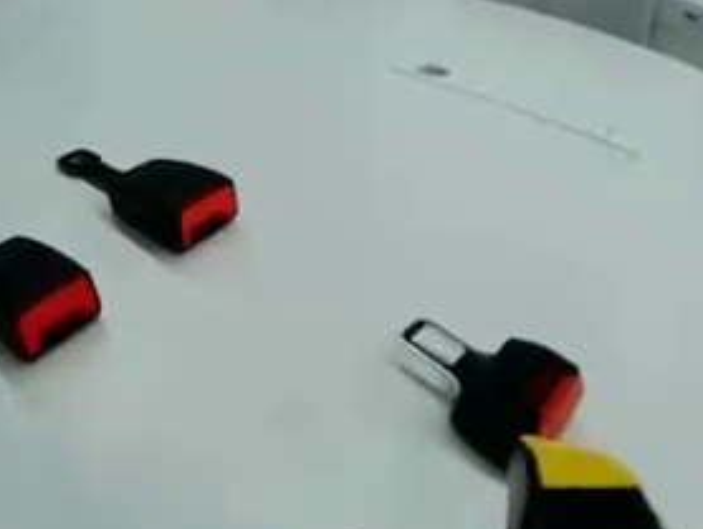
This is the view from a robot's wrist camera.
The camera is separated from the point at (132, 97) by 18.1 inches.
The point at (84, 231) sits 11.5 inches from the camera.
Measured in 3D, the distance from the point at (238, 277) to the point at (132, 97) is 11.2 inches.
The point at (274, 160) sits 15.0 inches from the camera.
